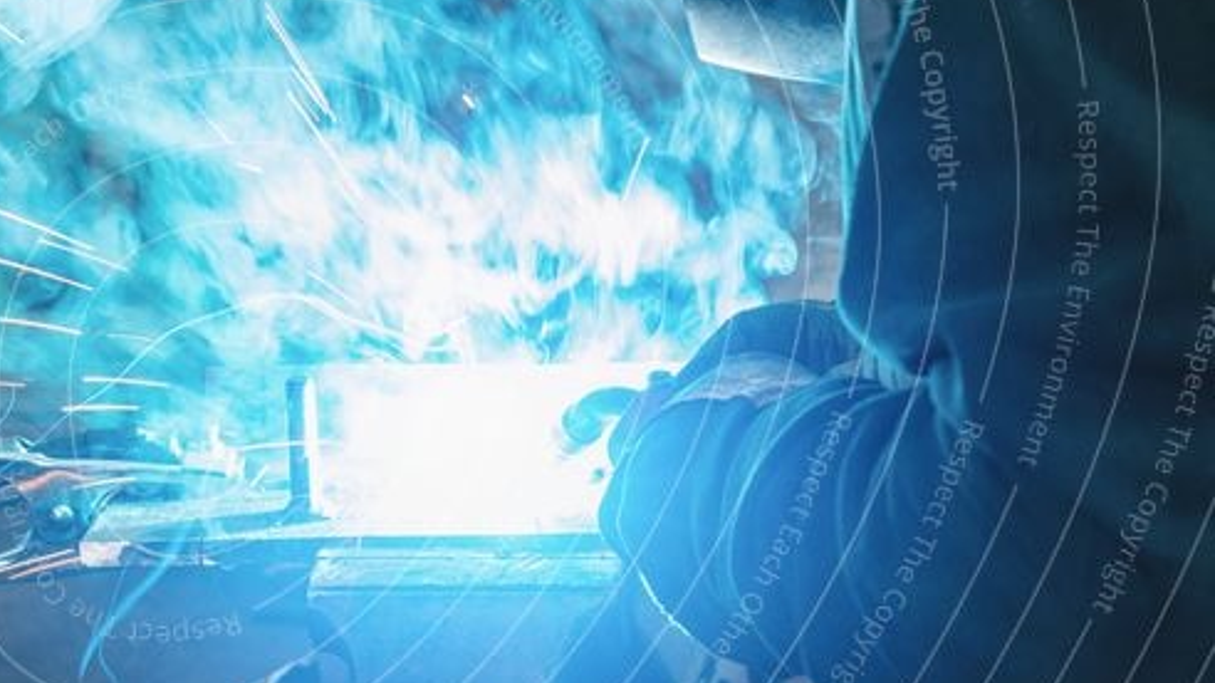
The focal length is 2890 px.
(1) depth of the black welding glove
In feet, please.
Solution: 5.9
